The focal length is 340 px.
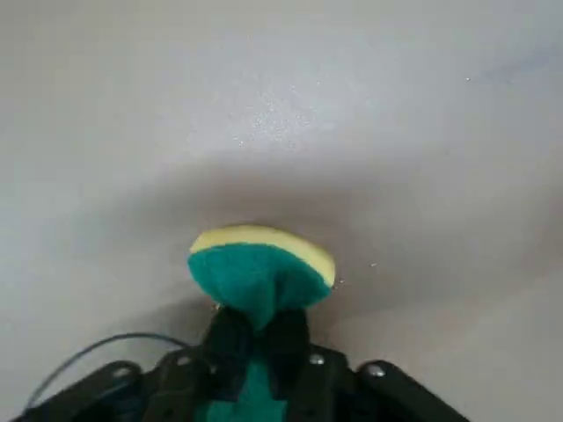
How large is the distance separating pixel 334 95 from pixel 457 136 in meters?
0.065

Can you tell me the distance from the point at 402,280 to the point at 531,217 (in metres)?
0.075

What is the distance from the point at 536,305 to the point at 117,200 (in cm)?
22.9

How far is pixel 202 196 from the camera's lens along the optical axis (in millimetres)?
173

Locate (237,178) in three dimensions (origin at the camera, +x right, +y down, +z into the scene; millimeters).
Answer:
(-24, -18, 172)

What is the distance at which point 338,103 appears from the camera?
0.167m

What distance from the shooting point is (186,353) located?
10.4cm

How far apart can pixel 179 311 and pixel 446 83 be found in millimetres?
180

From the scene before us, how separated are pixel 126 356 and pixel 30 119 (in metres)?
0.132

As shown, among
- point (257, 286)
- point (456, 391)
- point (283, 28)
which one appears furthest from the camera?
point (456, 391)

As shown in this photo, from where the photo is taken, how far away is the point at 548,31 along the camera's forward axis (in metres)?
0.163

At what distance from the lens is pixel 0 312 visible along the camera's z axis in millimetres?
180

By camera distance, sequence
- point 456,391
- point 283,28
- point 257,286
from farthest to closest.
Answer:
point 456,391 > point 283,28 > point 257,286

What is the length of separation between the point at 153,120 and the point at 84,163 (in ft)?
0.137

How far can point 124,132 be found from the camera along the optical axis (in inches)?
6.60

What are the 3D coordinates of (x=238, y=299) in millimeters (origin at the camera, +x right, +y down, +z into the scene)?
(-18, 33, 134)

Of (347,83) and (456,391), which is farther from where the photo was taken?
(456,391)

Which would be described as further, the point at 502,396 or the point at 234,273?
the point at 502,396

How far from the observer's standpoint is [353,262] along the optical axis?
0.178m

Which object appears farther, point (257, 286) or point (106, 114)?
point (106, 114)

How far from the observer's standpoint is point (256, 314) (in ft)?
0.434

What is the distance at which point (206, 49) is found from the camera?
0.163 metres

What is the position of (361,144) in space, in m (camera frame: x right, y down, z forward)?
(0.039, -0.035, 0.170)
